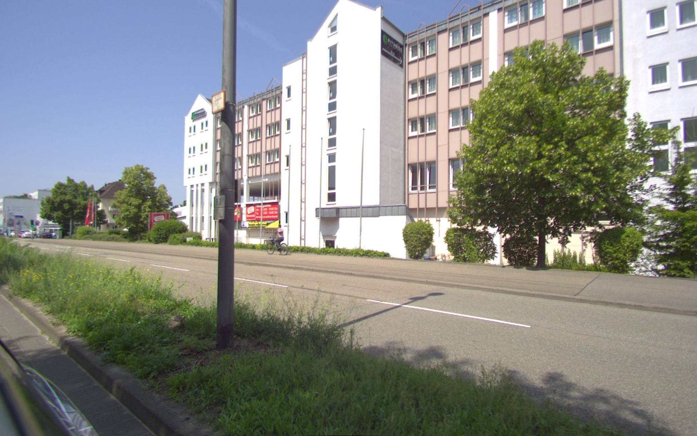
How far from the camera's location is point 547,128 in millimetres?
13141

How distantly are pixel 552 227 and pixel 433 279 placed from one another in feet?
17.6

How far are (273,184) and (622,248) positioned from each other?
34947 millimetres

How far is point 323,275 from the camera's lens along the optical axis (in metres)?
13.2

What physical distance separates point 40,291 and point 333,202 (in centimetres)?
2739

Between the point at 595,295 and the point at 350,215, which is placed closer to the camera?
the point at 595,295

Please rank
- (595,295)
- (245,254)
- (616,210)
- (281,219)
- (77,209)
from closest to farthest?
1. (595,295)
2. (616,210)
3. (245,254)
4. (281,219)
5. (77,209)

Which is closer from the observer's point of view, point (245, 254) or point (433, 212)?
point (245, 254)

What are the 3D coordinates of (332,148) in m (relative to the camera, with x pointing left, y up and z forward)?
(0.86, 5.30, 29.12)

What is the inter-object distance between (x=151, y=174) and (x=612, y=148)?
46672mm

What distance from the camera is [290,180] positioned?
3233 cm

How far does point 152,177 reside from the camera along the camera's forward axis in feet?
148

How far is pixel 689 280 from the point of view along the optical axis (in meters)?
10.9

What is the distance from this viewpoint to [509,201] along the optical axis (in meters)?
15.4

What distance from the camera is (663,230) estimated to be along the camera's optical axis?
1477cm

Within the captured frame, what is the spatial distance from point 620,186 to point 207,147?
46.0 metres

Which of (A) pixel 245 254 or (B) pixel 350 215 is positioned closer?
(A) pixel 245 254

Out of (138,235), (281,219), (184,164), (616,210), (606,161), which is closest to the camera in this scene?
(606,161)

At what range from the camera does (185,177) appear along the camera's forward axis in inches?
2040

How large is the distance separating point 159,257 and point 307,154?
46.5 ft

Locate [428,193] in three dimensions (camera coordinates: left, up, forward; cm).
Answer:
(-640, 171, 2707)

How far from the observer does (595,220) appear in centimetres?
1288

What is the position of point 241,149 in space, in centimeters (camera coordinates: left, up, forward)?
(1221, 786, 4355)
